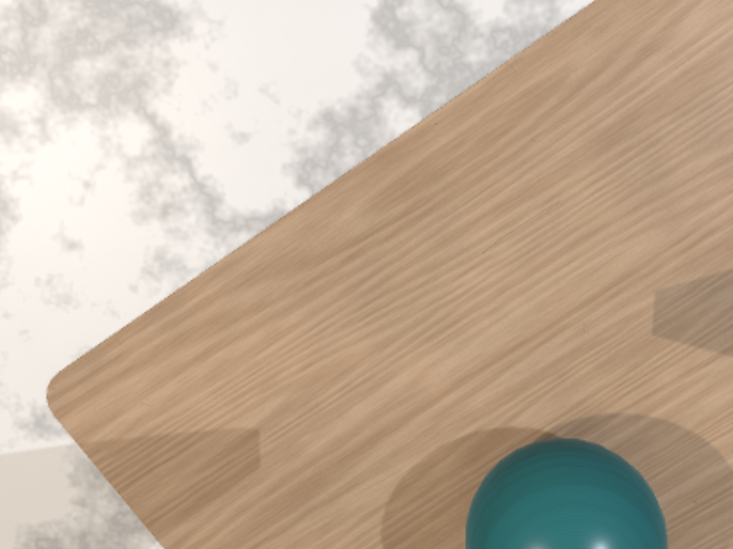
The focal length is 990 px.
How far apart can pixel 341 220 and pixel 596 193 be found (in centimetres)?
7.8

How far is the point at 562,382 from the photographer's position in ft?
1.028

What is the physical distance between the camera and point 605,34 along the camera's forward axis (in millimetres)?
286

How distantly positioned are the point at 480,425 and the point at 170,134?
0.134m

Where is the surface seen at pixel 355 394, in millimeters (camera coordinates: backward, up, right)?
(-319, -39, -3)

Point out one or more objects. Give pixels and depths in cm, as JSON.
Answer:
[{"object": "ball", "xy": [566, 521], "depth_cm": 26.7}]

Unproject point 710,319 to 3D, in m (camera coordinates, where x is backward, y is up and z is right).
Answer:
(-0.305, -0.014, 0.108)

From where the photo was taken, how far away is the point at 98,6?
295mm

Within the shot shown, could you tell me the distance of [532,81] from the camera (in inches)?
11.43

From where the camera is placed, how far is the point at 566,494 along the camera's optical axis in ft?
0.889

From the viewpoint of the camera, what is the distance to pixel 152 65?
299mm

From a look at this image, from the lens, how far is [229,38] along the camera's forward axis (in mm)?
295

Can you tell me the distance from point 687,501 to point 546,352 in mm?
70

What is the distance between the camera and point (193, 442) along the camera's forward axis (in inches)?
12.90
